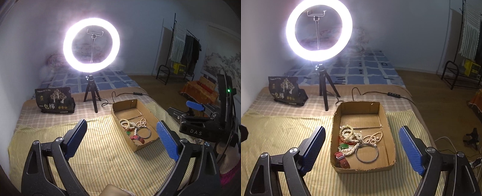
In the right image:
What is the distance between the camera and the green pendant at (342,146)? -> I'd estimate 13.4 in.
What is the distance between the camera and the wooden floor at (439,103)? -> I'd estimate 43.1 in.
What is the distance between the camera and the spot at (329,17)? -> I'd estimate 12.5 in.
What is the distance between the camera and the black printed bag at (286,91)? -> I'd estimate 18.6 in.
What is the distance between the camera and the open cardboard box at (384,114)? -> I'd estimate 15.8 in.
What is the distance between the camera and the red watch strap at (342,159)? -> I'd estimate 10.0 in.
